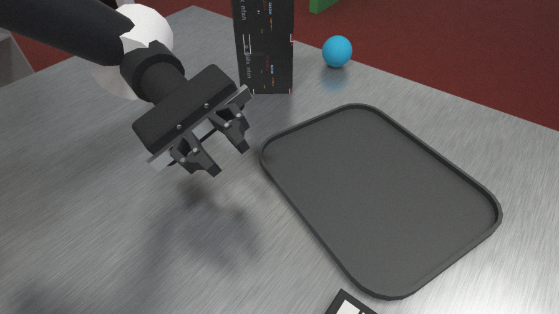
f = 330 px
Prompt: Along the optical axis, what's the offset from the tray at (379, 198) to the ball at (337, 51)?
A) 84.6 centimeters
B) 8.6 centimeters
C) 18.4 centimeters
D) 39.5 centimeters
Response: C) 18.4 centimeters

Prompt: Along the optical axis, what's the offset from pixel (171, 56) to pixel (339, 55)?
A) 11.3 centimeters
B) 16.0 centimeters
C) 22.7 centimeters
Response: C) 22.7 centimeters

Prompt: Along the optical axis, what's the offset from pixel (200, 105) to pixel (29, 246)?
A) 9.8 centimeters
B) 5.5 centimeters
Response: B) 5.5 centimeters

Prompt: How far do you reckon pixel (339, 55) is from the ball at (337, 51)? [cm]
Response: 0.9 centimeters

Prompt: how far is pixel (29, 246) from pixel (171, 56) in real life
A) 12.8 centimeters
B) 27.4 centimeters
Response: B) 27.4 centimeters

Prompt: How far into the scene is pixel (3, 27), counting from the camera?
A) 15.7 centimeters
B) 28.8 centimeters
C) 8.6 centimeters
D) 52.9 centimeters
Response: B) 28.8 centimeters

